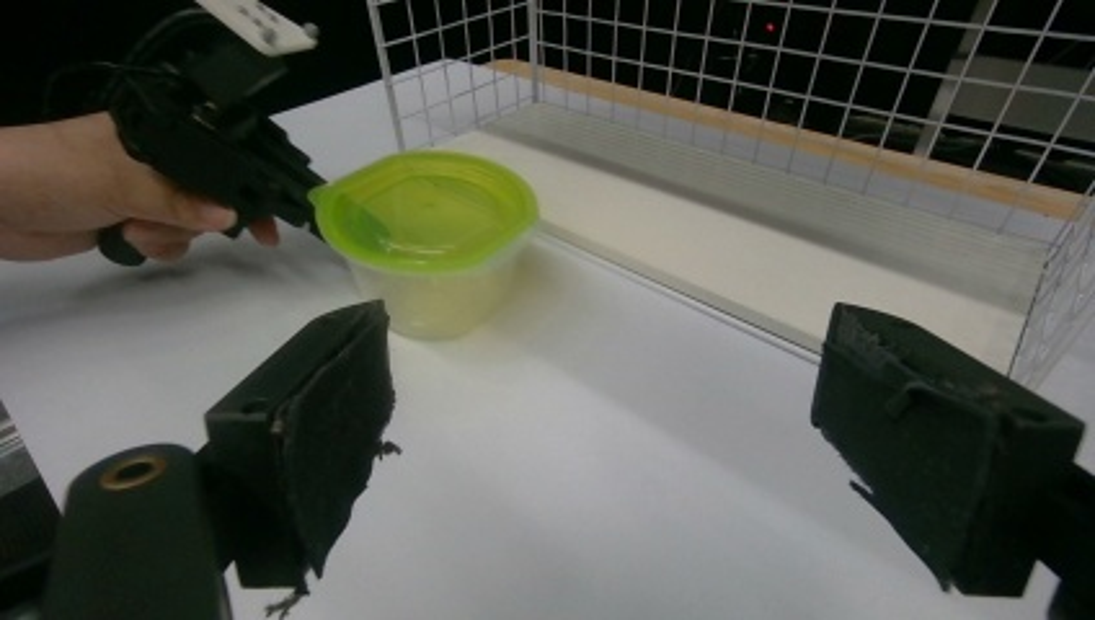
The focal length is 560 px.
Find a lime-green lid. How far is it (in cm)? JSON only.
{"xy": [427, 220], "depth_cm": 33.2}
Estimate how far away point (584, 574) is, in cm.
19.8
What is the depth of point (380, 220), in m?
0.322
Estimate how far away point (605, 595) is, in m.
0.192
